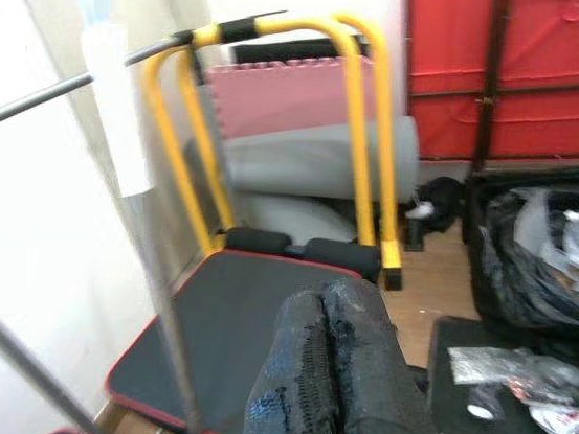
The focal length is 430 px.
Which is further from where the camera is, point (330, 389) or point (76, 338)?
point (76, 338)

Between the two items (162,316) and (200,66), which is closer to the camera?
(162,316)

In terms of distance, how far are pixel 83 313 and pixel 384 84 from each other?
2.917 ft

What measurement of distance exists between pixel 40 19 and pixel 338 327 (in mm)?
988

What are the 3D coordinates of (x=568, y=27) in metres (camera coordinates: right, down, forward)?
(0.727, -0.494, 1.099)

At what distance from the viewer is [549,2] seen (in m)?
1.081

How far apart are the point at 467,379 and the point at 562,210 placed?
1.511ft

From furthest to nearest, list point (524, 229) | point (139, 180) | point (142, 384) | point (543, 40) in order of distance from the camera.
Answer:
point (543, 40) > point (524, 229) > point (142, 384) > point (139, 180)

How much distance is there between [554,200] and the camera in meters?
0.996

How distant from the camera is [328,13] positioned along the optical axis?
0.994 metres

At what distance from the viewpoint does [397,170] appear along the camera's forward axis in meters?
1.235

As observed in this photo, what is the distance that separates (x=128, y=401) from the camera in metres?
0.527

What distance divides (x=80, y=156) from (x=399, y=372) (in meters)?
0.990

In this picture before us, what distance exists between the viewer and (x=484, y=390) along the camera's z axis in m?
0.886

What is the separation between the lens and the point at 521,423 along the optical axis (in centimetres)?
82.8

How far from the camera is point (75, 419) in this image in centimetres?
66.2

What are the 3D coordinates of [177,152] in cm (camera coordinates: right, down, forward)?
(-31.2, -18.2, 120.2)

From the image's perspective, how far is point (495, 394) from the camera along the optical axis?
0.878 meters

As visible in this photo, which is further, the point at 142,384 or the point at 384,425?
the point at 142,384

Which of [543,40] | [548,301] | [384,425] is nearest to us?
[384,425]

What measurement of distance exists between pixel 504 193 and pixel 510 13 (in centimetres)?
49.0

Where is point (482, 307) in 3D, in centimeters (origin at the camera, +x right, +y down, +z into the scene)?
(47.5, 22.4, 102.4)

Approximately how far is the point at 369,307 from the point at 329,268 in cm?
56.4
